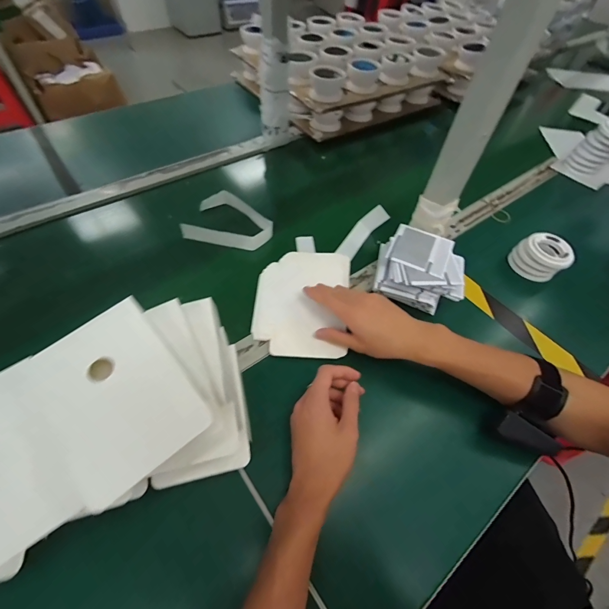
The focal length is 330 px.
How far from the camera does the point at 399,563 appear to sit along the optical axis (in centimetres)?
41.4

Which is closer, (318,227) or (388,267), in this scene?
(388,267)

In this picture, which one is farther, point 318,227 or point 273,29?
point 318,227

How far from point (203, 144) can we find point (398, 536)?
1.385m

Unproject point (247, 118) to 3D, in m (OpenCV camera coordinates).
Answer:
(-0.231, -0.746, 1.305)

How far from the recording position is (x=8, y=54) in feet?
6.204

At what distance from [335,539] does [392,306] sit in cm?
30.9

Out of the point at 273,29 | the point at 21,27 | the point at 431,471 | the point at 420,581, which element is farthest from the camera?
the point at 21,27

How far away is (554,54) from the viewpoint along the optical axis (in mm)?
1345

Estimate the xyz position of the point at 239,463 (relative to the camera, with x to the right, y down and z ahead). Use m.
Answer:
(-0.067, 0.165, 0.336)

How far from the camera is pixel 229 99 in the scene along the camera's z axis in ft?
4.087

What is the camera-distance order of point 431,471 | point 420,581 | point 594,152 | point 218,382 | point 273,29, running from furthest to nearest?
point 594,152
point 273,29
point 431,471
point 420,581
point 218,382

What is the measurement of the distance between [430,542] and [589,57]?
1.798m

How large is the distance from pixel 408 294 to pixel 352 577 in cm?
36.8

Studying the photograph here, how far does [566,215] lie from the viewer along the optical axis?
719 millimetres

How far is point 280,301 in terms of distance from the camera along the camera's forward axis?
19.31 inches

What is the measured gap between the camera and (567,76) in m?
1.158

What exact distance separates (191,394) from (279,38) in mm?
663

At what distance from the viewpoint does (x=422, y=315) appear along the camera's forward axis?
1.657 feet

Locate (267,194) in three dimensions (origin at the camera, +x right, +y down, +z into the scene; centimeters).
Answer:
(-9.8, -28.8, 85.7)

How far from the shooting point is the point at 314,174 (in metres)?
0.863

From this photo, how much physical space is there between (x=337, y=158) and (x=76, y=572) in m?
0.959

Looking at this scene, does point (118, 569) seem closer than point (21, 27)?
Yes
